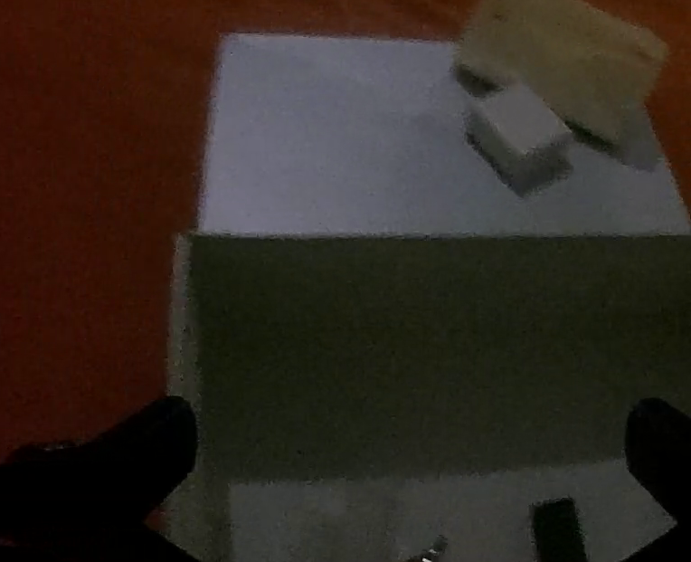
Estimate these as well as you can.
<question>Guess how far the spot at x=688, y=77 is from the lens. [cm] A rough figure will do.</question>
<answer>It's about 59 cm away.</answer>
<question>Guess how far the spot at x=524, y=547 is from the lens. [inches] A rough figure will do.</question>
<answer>Maybe 15 in.</answer>
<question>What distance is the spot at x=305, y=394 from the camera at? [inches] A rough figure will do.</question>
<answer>The spot at x=305, y=394 sits about 16 in away.</answer>
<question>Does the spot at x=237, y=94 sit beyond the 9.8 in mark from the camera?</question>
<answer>Yes.</answer>
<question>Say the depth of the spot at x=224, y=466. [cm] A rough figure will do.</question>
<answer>It's 39 cm away.</answer>
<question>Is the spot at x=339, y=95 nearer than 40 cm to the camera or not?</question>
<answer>No.</answer>
